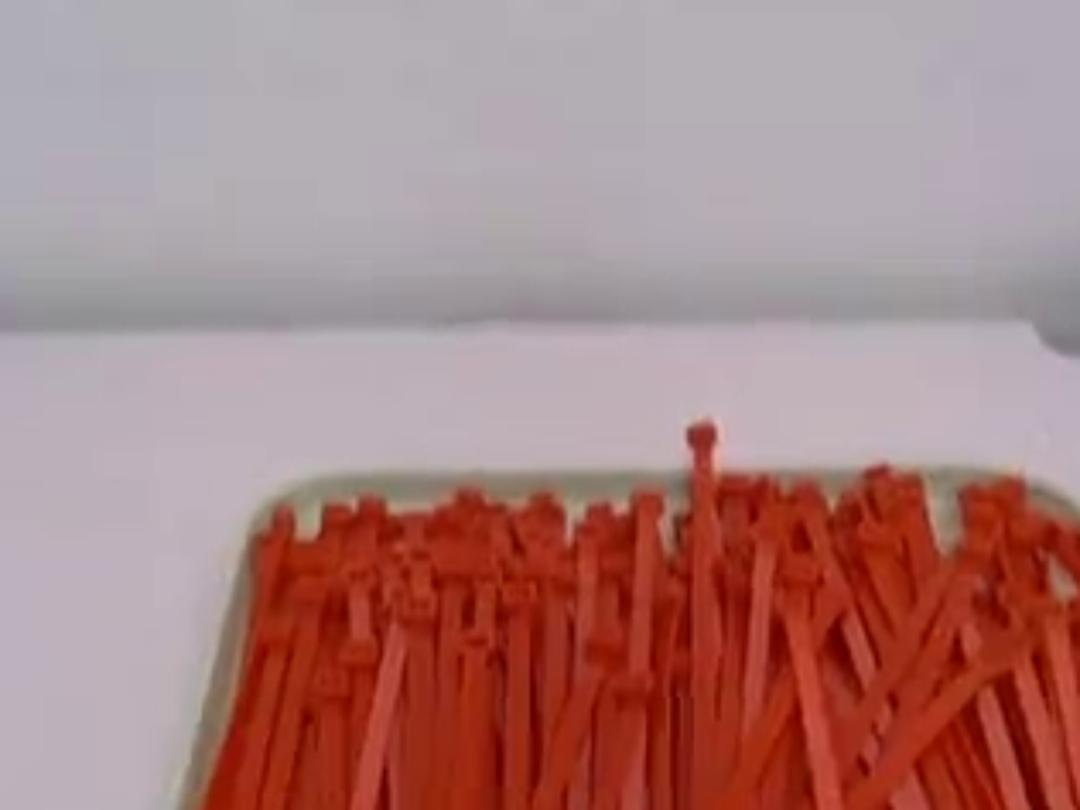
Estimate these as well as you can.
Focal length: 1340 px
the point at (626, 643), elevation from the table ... 2 cm
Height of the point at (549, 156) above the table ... 6 cm
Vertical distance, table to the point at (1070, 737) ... 2 cm
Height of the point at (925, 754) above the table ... 2 cm
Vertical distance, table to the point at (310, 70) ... 9 cm
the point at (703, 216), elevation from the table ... 4 cm
